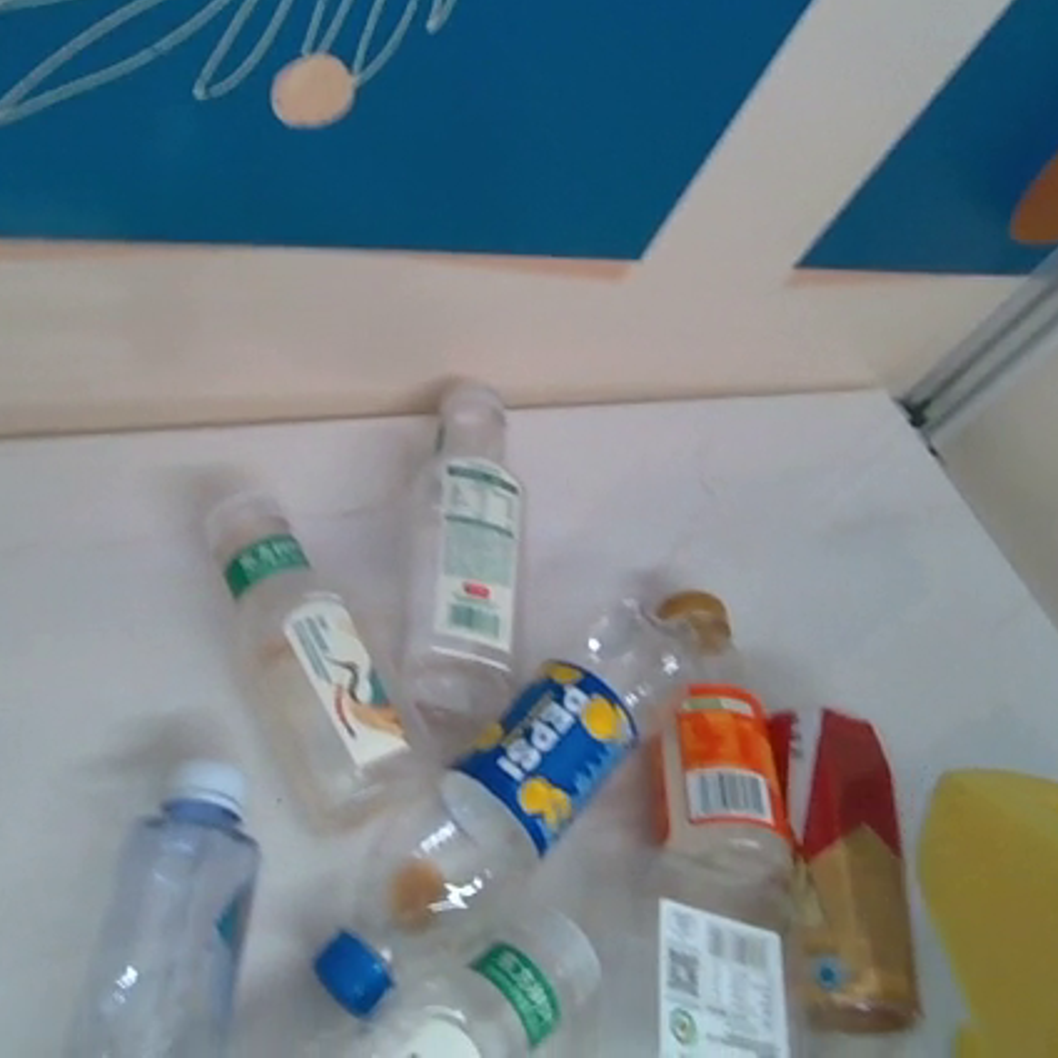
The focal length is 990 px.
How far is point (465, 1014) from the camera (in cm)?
36.5
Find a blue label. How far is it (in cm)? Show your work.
Pixel: (565, 734)
Endpoints: (509, 709), (597, 790)
Apparent size = √((597 - 509)² + (790 - 709)²) = 120 px
Physical size ≈ 5.2 cm
Depth = focal length · physical size / apparent size = 990 · 5.2 / 120 = 42.9 cm
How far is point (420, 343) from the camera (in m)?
0.575
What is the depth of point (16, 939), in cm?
37.9
